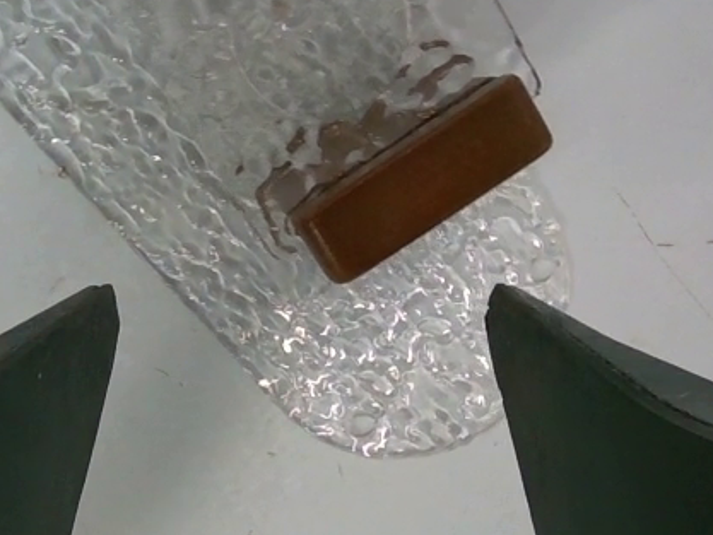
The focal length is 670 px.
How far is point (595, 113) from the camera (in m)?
0.231
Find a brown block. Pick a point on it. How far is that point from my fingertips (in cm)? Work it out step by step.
Where the fingertips would meet: pixel (299, 300), depth ≈ 14.9 cm
Brown block: pixel (489, 134), depth ≈ 14.5 cm
Forward = object depth - fingertip depth = 14.5 - 14.9 = -0.4 cm
Right of the fingertips ≈ 4.1 cm
Down from the fingertips ≈ -3.7 cm
Straight-line distance = sqrt(forward^2 + right^2 + down^2) = sqrt((-0.4)^2 + 4.1^2 + (-3.7)^2) = 5.5 cm
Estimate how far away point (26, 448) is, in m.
0.103
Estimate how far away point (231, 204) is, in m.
0.218
